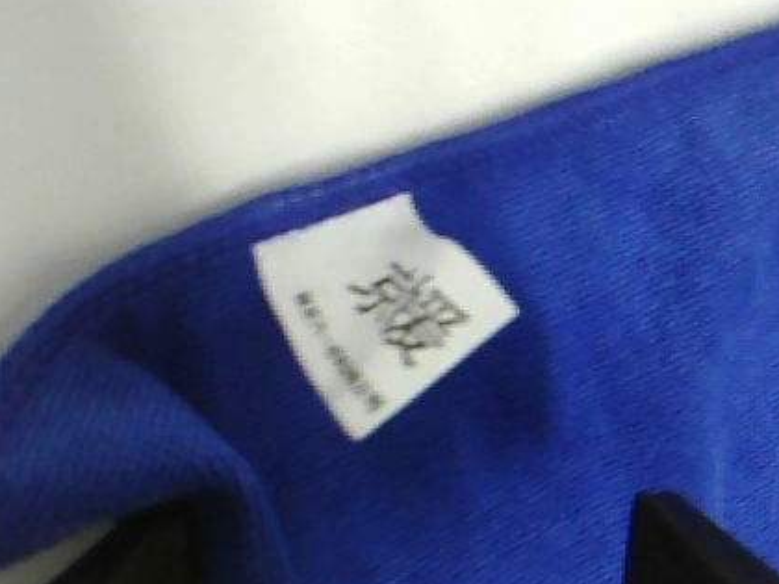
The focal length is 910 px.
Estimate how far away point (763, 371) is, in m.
0.161
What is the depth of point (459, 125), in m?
0.137
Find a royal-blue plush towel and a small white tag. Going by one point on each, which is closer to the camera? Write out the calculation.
Royal-blue plush towel: at (740, 241), depth ≈ 15.6 cm
Small white tag: at (379, 299), depth ≈ 11.9 cm
Compare the depths: 11.9 < 15.6
Answer: small white tag
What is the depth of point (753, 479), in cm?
16.2
